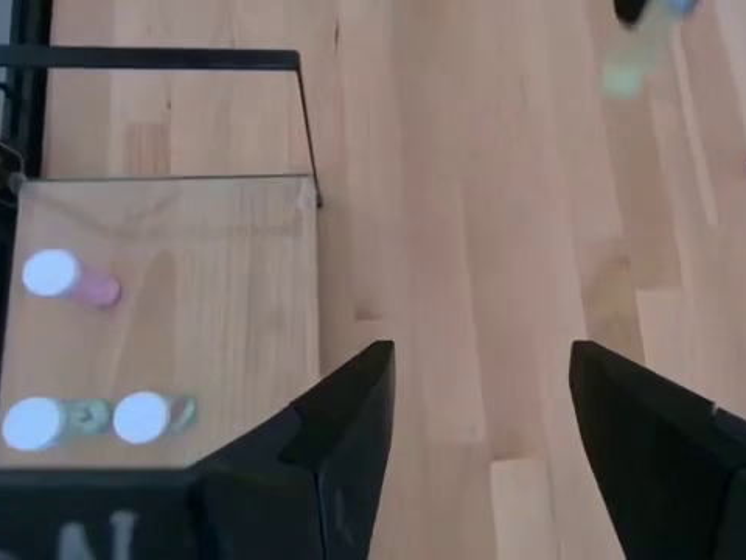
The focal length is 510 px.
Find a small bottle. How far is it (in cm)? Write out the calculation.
Location: (154, 414)
Edges: (154, 392), (154, 441)
Span in pixels = 441 − 392 = 49 px
Physical span ≈ 2.5 cm
Depth = focal length × physical span / span in pixels = 510 × 2.5 / 49 = 26.0 cm
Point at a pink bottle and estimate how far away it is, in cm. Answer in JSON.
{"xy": [56, 277], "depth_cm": 27.4}
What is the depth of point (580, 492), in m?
0.392
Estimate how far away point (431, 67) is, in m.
0.451
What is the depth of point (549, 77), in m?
0.465
